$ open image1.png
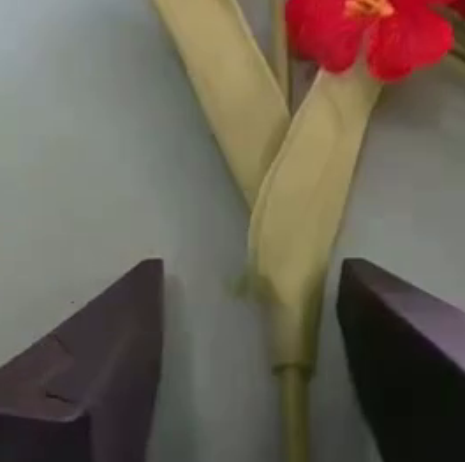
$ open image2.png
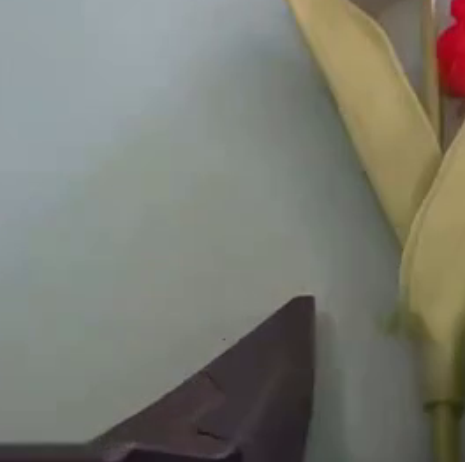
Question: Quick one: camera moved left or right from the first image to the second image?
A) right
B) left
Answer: B) left

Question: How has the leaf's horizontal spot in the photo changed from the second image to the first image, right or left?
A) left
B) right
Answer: A) left

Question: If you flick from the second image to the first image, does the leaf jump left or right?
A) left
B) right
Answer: A) left

